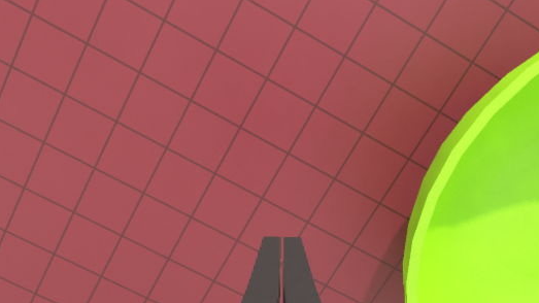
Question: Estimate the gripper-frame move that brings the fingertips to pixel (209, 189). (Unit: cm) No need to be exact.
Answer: left 3, up 0, forward 6

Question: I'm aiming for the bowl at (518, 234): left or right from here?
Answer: right

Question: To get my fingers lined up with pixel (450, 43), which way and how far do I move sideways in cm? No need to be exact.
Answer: right 6

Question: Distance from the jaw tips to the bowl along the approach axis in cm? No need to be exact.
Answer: 5

